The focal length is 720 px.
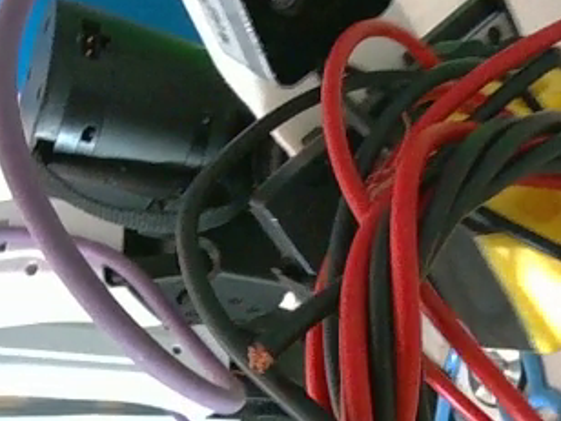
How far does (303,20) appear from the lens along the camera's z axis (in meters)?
0.17

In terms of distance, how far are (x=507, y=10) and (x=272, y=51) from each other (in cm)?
7.9

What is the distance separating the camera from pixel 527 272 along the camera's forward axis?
13.7 cm

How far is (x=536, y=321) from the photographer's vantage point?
0.465 ft

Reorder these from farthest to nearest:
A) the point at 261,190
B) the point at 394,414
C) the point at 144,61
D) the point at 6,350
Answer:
the point at 6,350 → the point at 144,61 → the point at 261,190 → the point at 394,414

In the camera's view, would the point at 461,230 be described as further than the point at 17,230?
No

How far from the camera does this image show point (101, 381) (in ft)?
1.55

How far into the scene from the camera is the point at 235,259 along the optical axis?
282mm

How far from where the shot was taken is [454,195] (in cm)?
10.6

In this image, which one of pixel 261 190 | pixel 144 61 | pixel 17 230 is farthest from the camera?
pixel 17 230

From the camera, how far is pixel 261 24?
16.3cm

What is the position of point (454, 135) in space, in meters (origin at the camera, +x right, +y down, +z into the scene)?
(0.028, -0.012, 0.113)

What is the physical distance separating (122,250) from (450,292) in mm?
182

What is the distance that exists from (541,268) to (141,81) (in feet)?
0.46

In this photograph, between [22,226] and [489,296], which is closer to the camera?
[489,296]

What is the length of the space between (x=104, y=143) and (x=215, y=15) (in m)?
0.07

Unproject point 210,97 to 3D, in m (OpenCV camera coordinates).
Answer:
(-0.022, -0.035, 0.236)

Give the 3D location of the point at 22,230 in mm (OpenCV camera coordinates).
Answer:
(-111, 9, 326)

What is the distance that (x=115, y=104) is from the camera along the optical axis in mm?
224

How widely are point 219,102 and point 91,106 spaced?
0.128 feet

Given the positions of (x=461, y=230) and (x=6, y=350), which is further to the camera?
(x=6, y=350)

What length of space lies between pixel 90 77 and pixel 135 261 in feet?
0.34

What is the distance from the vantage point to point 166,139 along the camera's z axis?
232mm
